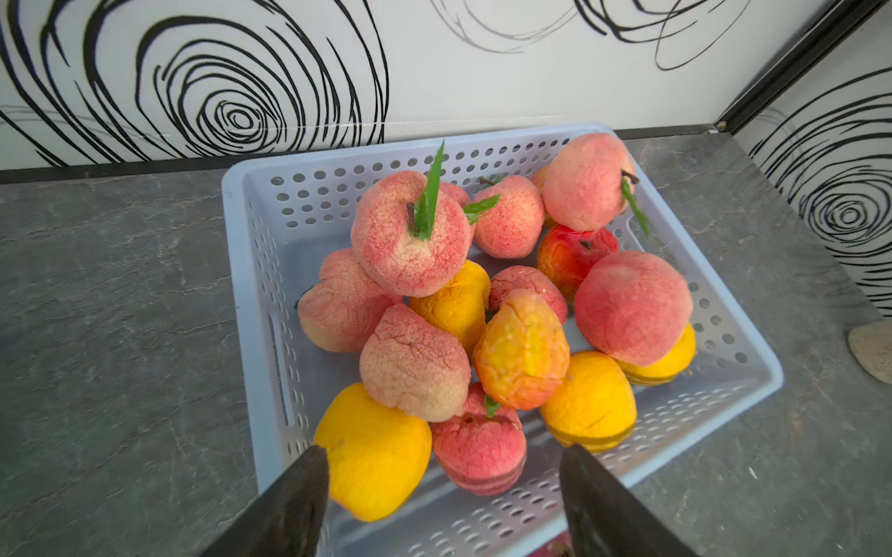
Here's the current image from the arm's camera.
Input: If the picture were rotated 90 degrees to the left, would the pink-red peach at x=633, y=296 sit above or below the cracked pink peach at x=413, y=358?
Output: Above
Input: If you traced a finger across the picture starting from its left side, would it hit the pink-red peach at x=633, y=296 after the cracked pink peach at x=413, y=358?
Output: Yes
